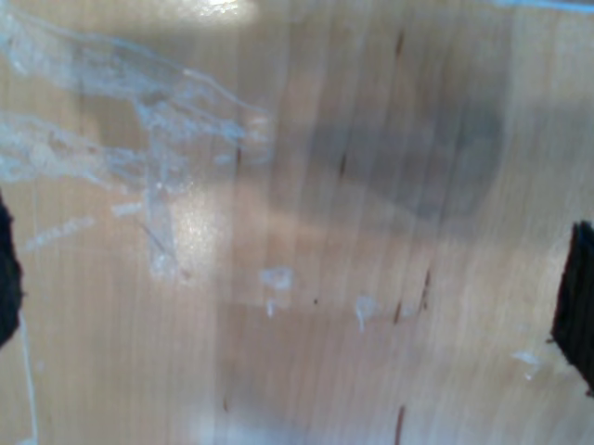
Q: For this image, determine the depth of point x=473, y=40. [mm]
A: about 93 mm
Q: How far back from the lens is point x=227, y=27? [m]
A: about 0.097 m
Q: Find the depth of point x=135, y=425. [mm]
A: about 139 mm
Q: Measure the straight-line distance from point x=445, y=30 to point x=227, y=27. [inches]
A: about 1.4 in
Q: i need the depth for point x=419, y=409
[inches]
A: about 5.0 in
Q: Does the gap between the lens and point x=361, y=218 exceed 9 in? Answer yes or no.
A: no
